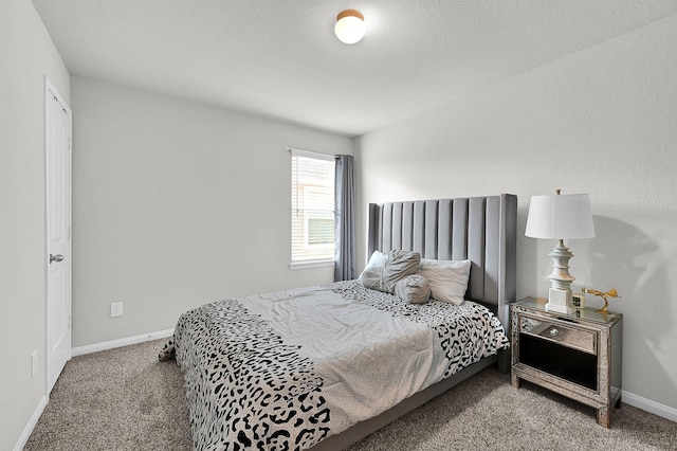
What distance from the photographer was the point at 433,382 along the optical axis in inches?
75.0

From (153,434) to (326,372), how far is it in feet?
3.76

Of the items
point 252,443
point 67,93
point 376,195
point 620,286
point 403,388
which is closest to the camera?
point 252,443

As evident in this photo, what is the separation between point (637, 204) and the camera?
2.07 m

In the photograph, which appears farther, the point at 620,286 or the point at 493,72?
the point at 493,72

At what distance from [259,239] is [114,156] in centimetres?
168

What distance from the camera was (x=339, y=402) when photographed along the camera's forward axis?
1459 millimetres

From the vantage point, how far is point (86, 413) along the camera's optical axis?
1.93 metres

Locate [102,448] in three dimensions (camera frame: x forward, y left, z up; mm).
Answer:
(1643, 1293, -1218)

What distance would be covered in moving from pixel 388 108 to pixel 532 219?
6.47 feet

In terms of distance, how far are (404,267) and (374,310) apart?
66cm

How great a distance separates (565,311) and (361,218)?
9.05ft

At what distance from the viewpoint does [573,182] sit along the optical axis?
237 centimetres

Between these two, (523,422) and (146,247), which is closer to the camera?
(523,422)

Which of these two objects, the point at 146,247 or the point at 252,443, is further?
the point at 146,247

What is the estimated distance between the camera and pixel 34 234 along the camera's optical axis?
187 centimetres

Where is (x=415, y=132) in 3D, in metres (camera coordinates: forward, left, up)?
(3.64, -0.93, 1.12)

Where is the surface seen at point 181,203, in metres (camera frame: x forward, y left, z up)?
(3.25, 1.70, 0.23)

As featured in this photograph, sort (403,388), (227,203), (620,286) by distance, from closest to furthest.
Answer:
(403,388)
(620,286)
(227,203)

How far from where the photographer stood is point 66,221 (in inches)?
102

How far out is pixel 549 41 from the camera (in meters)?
2.20

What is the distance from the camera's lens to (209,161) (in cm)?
340

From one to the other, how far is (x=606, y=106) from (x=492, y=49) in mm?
926
